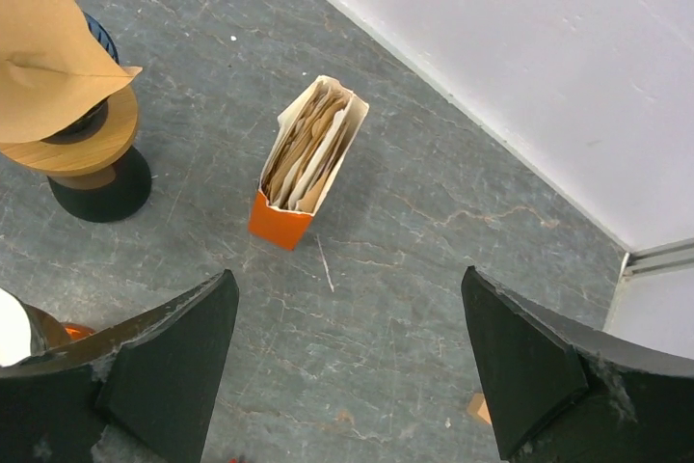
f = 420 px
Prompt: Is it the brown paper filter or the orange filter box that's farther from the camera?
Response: The orange filter box

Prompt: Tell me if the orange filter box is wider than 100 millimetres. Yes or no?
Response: No

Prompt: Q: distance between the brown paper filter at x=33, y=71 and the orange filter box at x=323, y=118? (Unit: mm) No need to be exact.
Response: 219 millimetres

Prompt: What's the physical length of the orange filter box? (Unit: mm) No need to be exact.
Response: 176 millimetres

